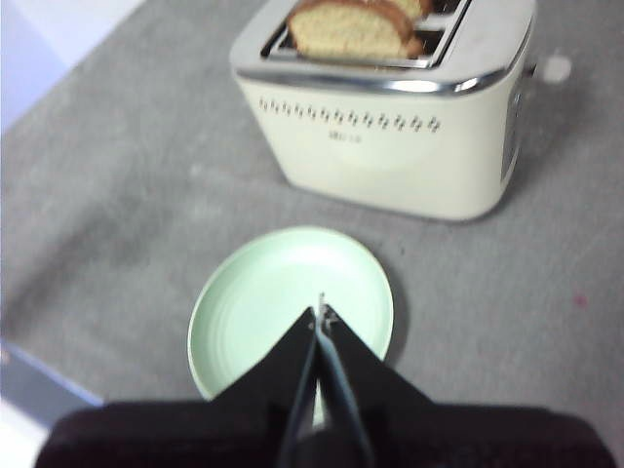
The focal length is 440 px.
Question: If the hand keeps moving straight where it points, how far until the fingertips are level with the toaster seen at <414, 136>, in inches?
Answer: Around 9.4 in forward.

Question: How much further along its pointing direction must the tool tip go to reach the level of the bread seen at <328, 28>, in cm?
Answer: The bread seen at <328, 28>: 25.8 cm.

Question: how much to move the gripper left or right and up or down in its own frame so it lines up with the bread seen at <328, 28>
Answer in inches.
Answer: Move the gripper 0.3 in right and 3.8 in up.

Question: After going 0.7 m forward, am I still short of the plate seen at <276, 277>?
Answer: no

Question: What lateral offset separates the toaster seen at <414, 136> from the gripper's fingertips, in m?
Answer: Approximately 0.077 m right.

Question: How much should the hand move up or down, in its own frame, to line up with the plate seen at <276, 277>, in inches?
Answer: The TCP, moving up or down in the tool frame to center on the plate seen at <276, 277>, needs to go 5.3 in down.

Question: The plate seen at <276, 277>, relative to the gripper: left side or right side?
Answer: Should be left.

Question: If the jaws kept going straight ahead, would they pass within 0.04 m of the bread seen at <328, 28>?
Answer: no

